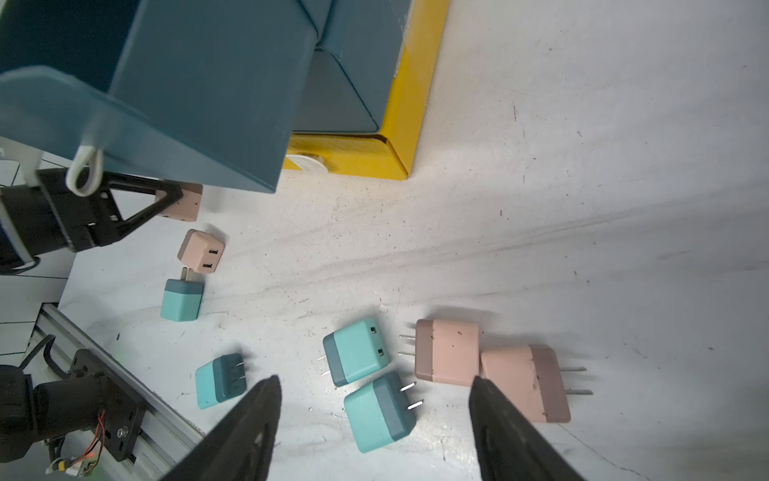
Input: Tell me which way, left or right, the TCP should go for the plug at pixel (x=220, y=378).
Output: left
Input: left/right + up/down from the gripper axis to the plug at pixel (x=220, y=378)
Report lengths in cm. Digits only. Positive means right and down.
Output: -16.1, 15.4
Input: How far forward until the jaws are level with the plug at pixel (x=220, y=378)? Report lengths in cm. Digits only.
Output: 12.5
